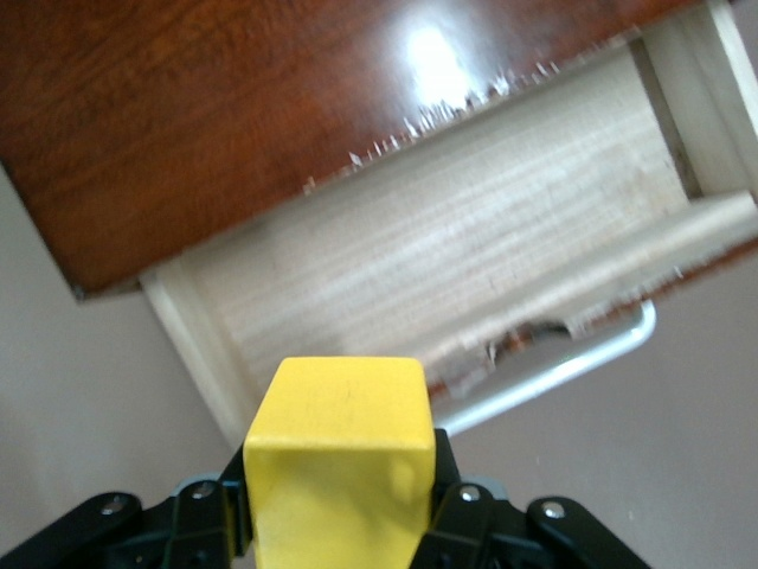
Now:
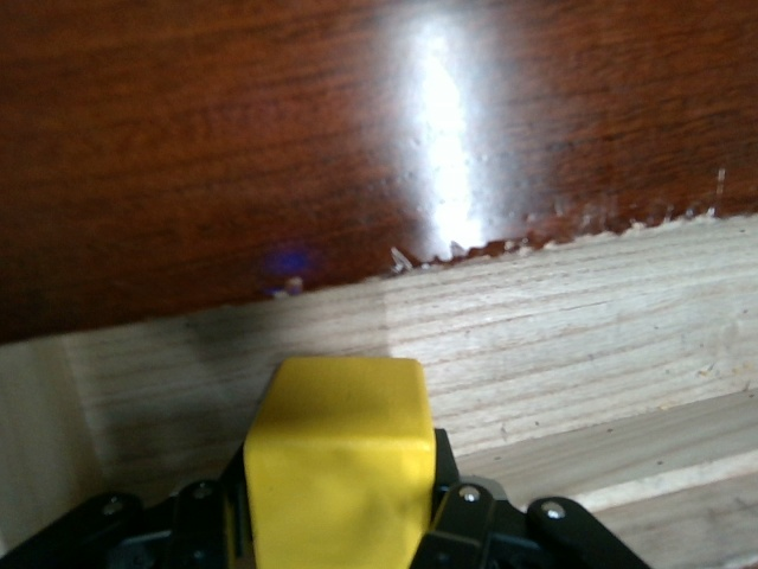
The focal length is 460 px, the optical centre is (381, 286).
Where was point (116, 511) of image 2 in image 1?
on the gripper
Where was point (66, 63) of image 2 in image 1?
[199, 118]
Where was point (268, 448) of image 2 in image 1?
moved
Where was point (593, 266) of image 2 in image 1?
[519, 159]
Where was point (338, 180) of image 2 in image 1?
[316, 131]
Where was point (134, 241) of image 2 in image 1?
[240, 181]
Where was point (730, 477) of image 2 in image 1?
[641, 263]
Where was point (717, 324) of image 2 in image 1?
[626, 173]
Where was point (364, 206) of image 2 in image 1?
[331, 138]
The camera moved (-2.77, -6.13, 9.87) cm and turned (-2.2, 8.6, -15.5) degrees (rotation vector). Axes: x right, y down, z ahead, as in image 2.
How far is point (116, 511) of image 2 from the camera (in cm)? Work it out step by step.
Same point in image 1: it moves with the camera, so can't triangulate
Depth ≈ 10.5 cm
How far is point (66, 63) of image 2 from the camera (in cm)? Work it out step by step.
Same point in image 1: (199, 118)
Lens distortion: small
Corrected for the turn = (199, 118) rotated by (2.2, -8.6, 15.5) degrees = (171, 29)
Shift in x = 171 - 66 = 105 px
Pixels from centre = 171 - 381 = -210 px
Depth = (focal length × move right - pixels from centre × move ahead) / shift = (460 × (-2.77) - (-210) × 9.87) / 105 = (-1274.2 - (-2072.7)) / 105 = 798.5 / 105 = 7.6 cm
